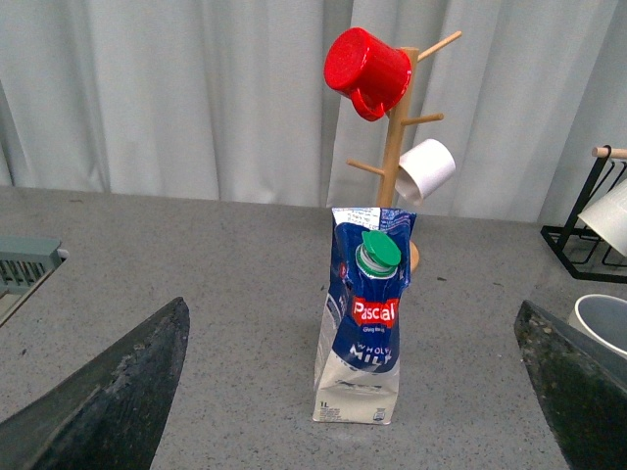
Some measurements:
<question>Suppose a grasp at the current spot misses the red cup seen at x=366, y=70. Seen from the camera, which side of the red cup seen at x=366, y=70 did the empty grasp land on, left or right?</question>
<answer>left</answer>
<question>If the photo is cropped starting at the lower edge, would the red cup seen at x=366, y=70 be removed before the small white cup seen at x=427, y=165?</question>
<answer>no</answer>
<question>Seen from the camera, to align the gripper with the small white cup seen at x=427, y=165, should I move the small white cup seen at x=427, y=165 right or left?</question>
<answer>left</answer>
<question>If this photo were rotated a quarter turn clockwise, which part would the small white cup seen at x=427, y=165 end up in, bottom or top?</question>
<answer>bottom</answer>
